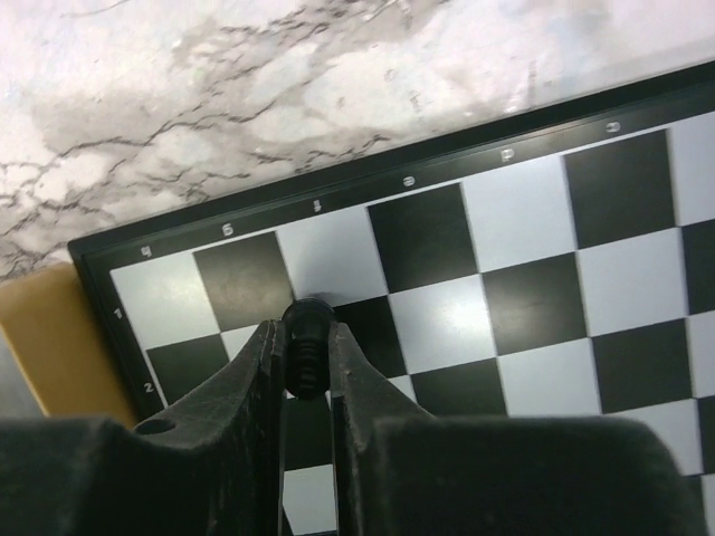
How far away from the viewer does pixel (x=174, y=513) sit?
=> The depth is 1.9 in.
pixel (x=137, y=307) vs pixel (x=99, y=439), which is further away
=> Probably pixel (x=137, y=307).
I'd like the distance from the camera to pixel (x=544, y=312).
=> 6.7 in, roughly.
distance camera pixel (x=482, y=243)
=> 6.4 in or so.
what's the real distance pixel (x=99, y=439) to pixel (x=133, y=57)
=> roughly 6.8 in
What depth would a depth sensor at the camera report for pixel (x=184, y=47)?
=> Depth: 6.5 in.
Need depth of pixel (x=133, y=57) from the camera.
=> Close to 6.6 in.
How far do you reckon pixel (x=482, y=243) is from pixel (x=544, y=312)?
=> It's about 1.3 in.
